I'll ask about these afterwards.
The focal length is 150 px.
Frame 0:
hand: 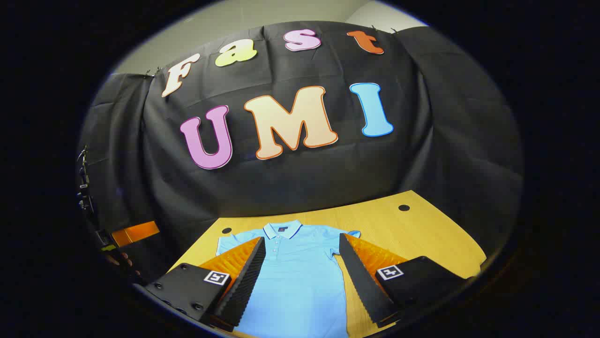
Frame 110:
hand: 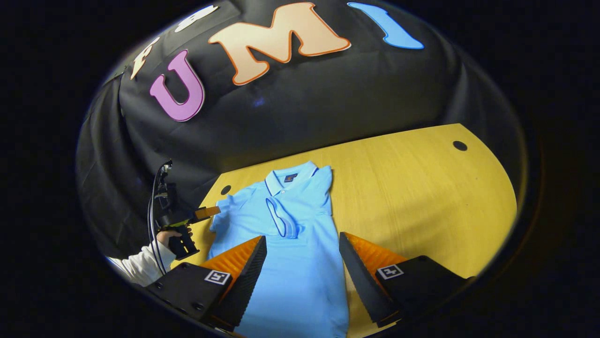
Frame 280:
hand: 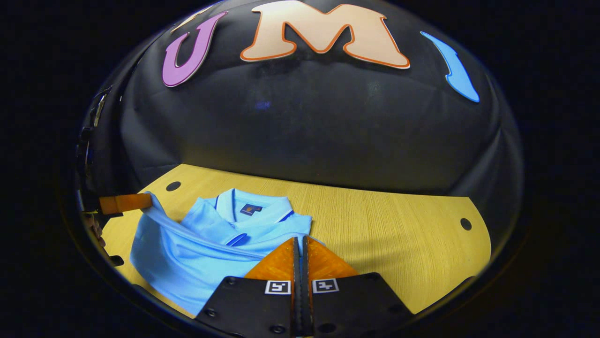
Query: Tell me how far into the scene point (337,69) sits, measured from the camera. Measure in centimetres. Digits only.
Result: 21.5
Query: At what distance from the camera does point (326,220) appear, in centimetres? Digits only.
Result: 24.5
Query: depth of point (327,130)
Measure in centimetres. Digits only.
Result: 28.6
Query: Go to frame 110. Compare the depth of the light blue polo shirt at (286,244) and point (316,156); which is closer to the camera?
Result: light blue polo shirt at (286,244)
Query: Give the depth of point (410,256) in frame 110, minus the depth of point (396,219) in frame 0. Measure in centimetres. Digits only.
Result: -31.5
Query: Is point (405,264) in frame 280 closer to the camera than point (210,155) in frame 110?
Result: yes
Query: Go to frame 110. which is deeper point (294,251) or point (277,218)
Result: point (277,218)
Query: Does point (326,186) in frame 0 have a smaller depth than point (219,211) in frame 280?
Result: no
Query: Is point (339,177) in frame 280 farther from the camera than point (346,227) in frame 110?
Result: yes
